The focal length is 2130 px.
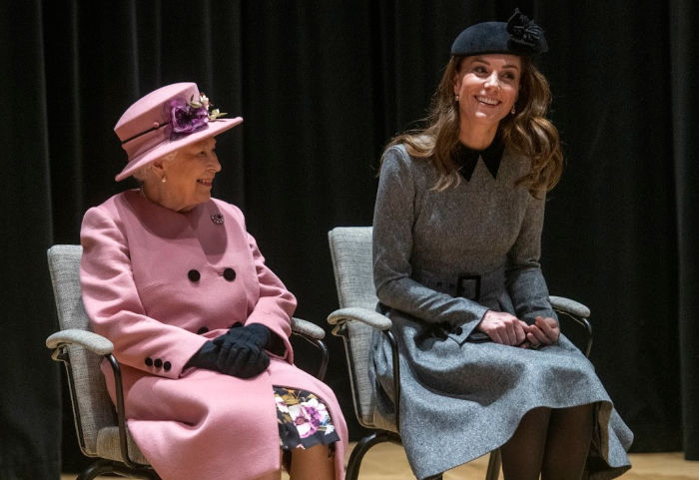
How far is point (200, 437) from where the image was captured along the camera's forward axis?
16.9 ft

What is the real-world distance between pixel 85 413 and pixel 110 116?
89.8 inches

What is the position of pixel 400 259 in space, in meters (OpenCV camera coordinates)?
(0.15, 0.06, 6.21)

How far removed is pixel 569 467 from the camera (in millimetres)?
5594

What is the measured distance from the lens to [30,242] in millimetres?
7551

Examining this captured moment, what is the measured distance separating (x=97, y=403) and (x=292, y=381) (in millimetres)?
536

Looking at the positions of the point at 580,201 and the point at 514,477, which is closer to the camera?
the point at 514,477

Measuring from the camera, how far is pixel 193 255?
591cm

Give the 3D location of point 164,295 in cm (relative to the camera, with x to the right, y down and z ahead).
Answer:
(-50, 15, 576)

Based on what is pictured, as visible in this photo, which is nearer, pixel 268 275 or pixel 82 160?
pixel 268 275

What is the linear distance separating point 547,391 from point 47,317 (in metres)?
2.72

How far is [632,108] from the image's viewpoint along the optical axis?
8875 millimetres

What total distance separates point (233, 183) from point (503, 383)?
9.32ft

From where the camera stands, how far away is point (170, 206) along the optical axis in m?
6.02

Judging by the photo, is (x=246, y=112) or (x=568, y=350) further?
(x=246, y=112)

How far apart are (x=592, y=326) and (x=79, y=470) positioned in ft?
7.53

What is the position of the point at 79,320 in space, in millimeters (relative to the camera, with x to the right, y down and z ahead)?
(-747, 224, 5883)

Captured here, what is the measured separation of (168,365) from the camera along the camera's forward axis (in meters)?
5.48

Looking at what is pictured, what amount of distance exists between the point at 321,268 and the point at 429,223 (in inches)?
103

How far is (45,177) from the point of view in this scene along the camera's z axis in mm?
7504

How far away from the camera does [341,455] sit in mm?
5477
